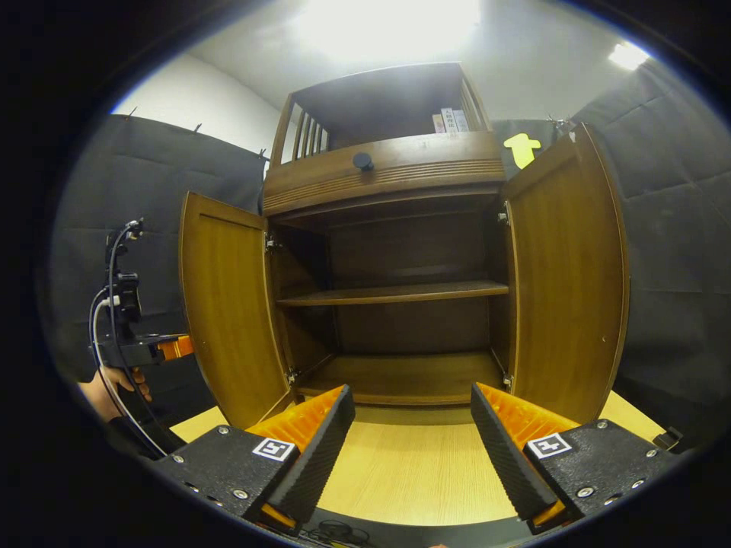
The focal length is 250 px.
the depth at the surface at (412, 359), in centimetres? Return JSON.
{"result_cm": 80}

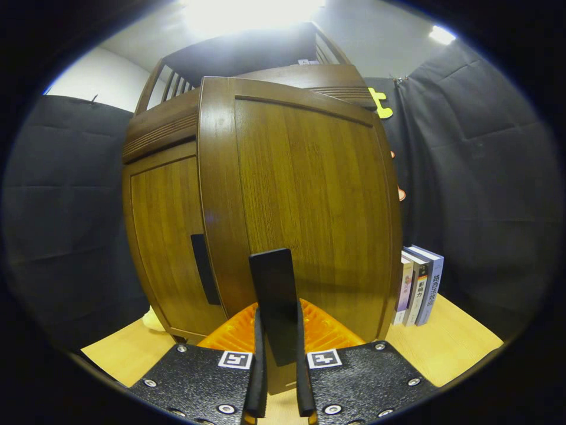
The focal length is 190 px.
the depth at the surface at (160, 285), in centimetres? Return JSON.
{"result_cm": 33}

